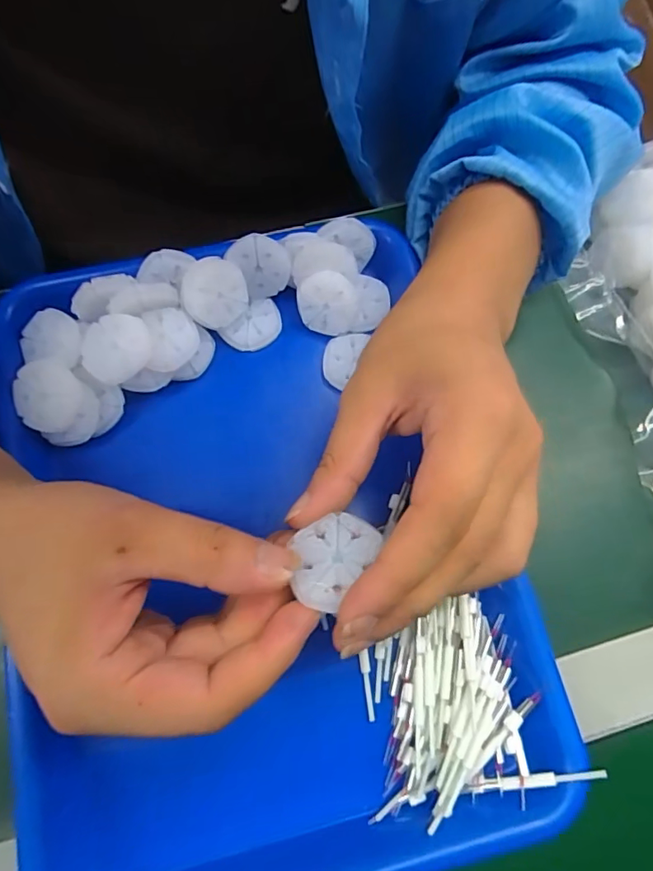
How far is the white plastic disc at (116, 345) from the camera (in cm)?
27.5
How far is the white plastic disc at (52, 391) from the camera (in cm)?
27.1
